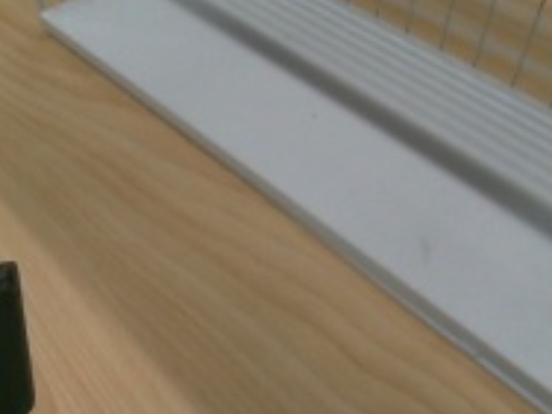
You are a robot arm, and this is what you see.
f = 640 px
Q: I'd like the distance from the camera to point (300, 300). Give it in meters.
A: 0.28 m
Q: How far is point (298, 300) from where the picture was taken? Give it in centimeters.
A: 28 cm
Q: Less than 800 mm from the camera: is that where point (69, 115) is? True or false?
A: True
